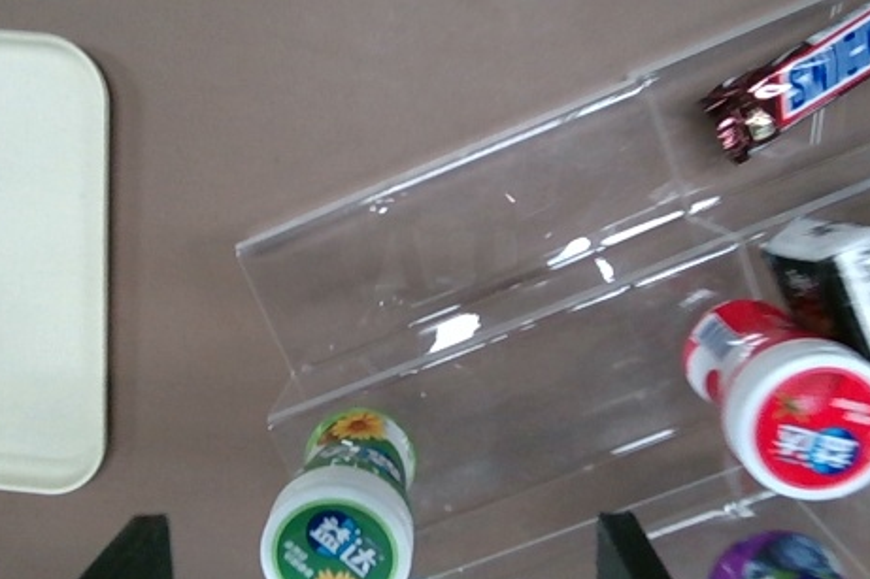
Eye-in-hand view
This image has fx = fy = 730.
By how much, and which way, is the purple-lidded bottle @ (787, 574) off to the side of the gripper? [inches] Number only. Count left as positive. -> -5.2
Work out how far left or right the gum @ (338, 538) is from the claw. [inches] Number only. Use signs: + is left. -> 1.0
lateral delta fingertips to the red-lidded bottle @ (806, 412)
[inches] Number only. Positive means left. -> -5.3
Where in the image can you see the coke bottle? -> Not visible
